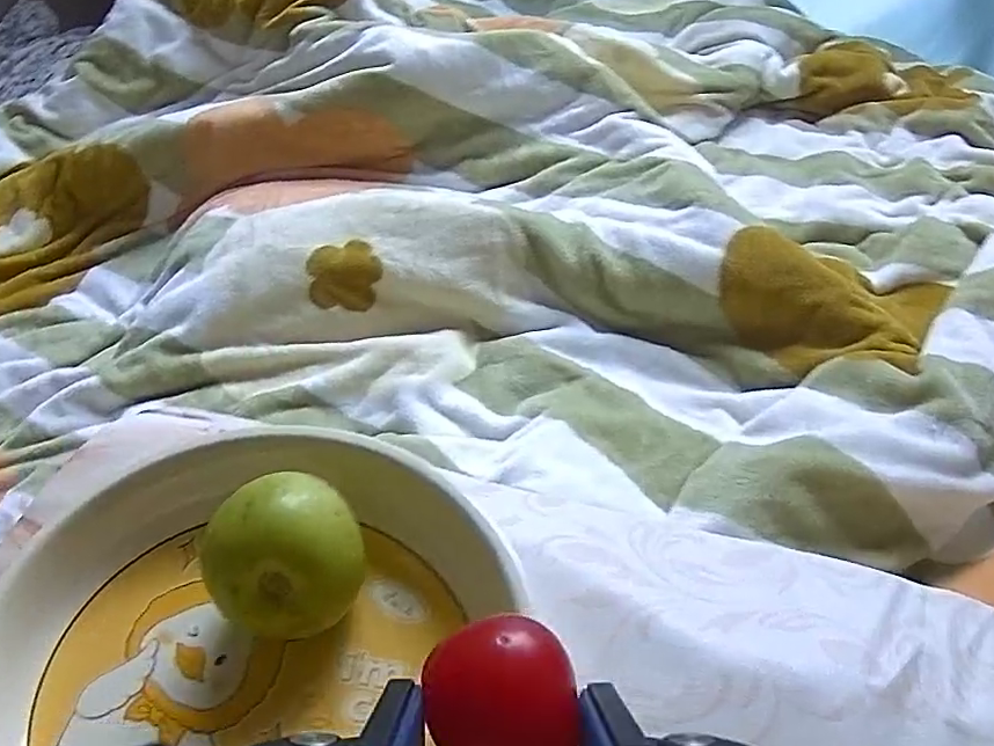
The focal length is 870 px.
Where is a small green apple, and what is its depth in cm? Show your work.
Pixel: (283, 551)
Edge pixels: (245, 483), (320, 631)
Apparent size = sqrt((320 - 245)**2 + (631 - 483)**2) = 166 px
Physical size ~ 5.1 cm
Depth = focal length * physical size / apparent size = 870 * 5.1 / 166 = 26.7 cm
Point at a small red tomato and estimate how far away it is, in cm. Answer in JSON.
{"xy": [495, 682], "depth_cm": 13.7}
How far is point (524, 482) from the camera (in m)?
0.519
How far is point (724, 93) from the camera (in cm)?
83.2
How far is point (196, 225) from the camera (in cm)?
74.3
